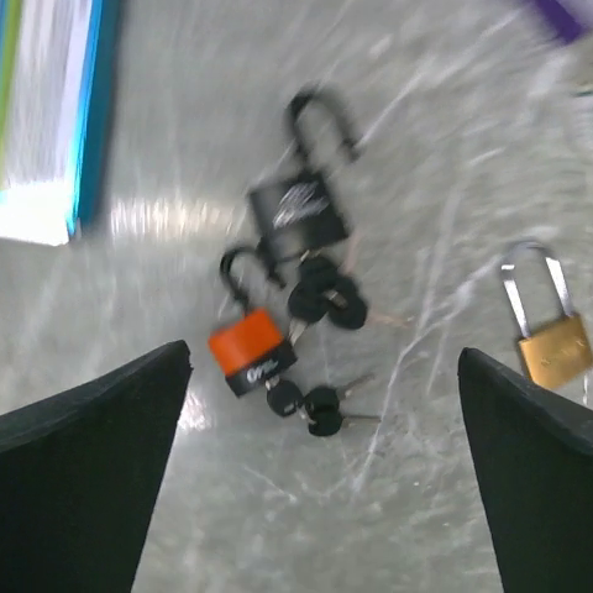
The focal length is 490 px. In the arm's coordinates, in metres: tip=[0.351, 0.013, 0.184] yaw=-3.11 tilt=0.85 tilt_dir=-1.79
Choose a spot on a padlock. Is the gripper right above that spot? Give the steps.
Padlock: pixel (556, 352)
Where the gripper would land: (264, 308)
Error right in the image ≈ 0.220 m
Error up in the image ≈ -0.036 m
Image right, in the arm's axes = (cos(yaw), sin(yaw)) = (cos(-3.11), sin(-3.11)) = (-1.000, -0.032)
Image up, in the arm's axes = (-sin(yaw), cos(yaw)) = (0.032, -1.000)
Move = error right × image right + error up × image up = 0.220 × (-1.000, -0.032) + (-0.036) × (0.032, -1.000) = (-0.221, 0.029) m
Target = tip + move = (0.351, 0.013) + (-0.221, 0.029) = (0.130, 0.042) m
Length of the move = √((-0.221)² + 0.029²) = 0.223 m
Lined up (within 0.02 m)? 0.223 ≥ 0.02, so no
